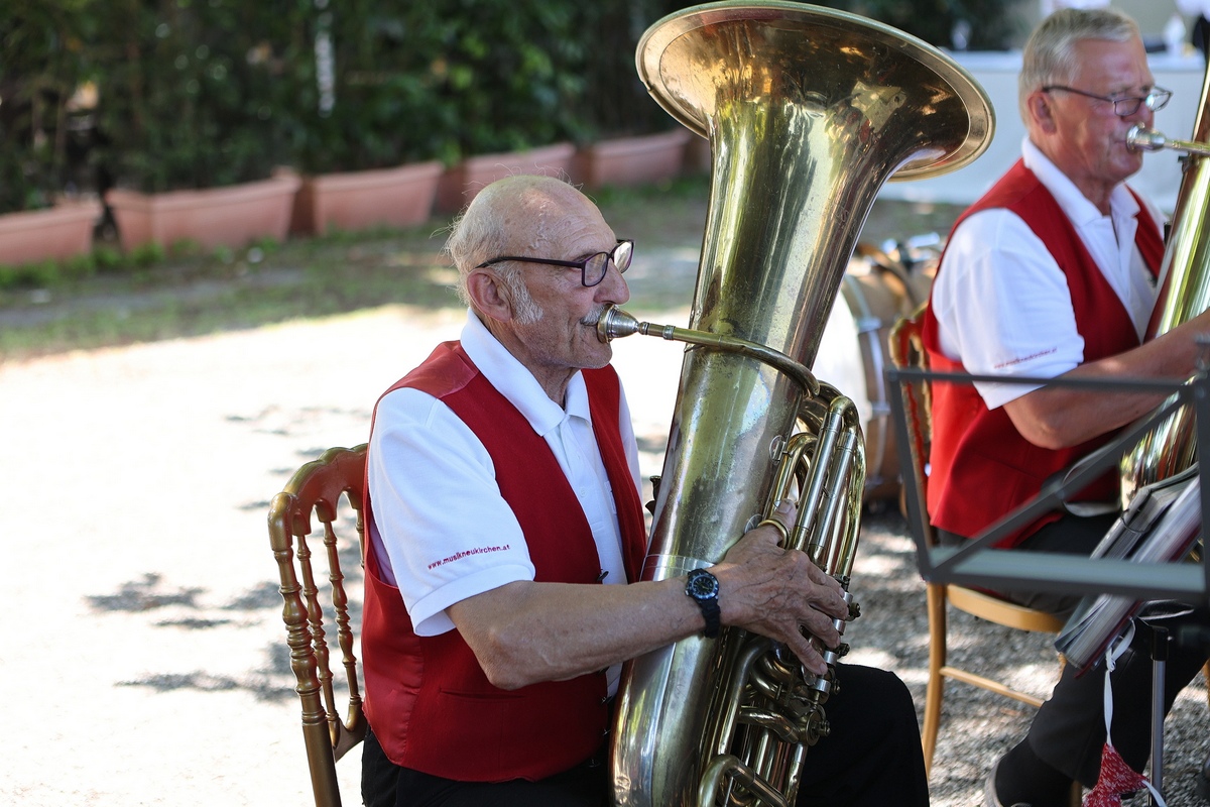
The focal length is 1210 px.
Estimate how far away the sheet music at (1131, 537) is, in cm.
172.7
